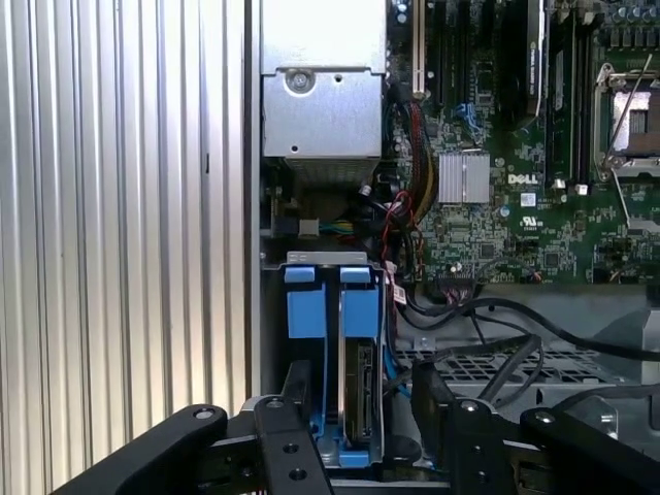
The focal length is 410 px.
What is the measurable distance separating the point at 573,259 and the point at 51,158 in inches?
19.28

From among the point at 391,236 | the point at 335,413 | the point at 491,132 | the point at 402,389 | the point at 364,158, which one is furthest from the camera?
the point at 491,132

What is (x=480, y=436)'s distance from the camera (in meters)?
0.096

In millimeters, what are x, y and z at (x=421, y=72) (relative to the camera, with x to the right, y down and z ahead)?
(78, -153, 344)

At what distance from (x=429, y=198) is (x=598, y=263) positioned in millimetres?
187

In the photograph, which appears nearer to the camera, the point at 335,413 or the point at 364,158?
the point at 364,158

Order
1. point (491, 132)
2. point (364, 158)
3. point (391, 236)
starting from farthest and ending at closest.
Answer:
point (491, 132), point (391, 236), point (364, 158)

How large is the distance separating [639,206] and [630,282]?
0.068 metres

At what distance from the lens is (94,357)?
0.386 meters

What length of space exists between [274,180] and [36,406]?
0.342 metres

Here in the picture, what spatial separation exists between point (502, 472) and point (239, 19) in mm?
415

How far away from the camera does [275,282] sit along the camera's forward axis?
233mm

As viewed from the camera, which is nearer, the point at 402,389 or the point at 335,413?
the point at 335,413

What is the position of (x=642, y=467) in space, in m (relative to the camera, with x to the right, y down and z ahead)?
(0.065, 0.045, 0.084)

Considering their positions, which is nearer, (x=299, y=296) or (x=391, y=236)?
(x=299, y=296)

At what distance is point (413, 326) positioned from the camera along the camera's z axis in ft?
1.208

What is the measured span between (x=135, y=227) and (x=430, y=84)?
29.8 cm

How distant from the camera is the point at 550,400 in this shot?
282 mm

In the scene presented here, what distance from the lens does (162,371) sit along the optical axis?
38.7cm

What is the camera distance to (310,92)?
0.213 m

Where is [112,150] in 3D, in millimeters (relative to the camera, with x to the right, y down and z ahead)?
(-202, -96, 378)

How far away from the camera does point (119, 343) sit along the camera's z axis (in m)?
0.386

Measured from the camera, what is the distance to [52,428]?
385mm
